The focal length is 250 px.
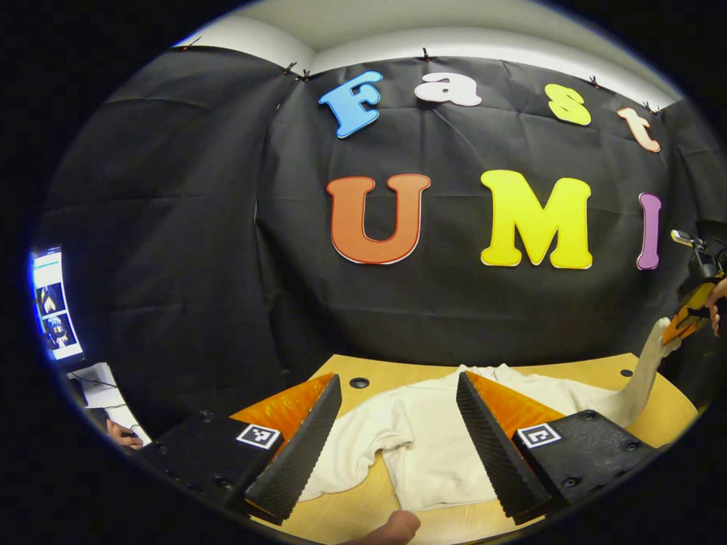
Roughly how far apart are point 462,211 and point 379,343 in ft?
1.58

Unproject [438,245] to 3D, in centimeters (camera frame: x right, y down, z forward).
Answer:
(19.5, -8.1, 60.5)

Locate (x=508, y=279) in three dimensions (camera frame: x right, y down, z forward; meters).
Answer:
(0.369, 0.020, 0.540)

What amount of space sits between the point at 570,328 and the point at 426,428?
517mm

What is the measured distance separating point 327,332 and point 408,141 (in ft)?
2.36

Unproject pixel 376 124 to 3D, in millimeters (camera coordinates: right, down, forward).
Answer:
(19, -539, 644)

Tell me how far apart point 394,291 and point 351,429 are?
41.4cm

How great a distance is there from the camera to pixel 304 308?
779 millimetres

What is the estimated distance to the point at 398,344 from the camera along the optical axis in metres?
0.67

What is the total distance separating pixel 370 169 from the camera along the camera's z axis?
660 mm

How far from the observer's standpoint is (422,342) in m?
0.64

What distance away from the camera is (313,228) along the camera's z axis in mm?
719

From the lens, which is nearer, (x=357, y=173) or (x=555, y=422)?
(x=555, y=422)

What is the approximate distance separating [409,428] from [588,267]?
64.6 cm

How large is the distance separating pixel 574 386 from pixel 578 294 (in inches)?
11.51

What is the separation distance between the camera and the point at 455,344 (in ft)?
1.99

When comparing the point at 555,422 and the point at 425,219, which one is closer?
the point at 555,422

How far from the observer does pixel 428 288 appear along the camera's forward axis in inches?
24.51

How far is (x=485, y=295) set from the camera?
568mm

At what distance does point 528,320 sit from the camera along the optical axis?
0.53 m
